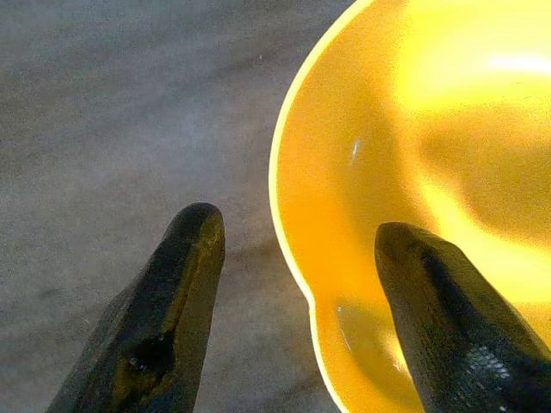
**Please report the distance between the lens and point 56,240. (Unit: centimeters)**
I'd estimate 13.7 centimeters.

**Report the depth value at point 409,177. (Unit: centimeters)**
Somewhere near 14.5 centimeters.

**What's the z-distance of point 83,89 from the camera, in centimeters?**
The depth is 16.6 centimeters.

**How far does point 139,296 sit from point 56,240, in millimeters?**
Estimated: 96 millimeters.

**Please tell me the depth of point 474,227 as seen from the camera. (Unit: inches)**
It's roughly 5.2 inches from the lens.

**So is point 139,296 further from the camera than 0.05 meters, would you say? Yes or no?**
yes

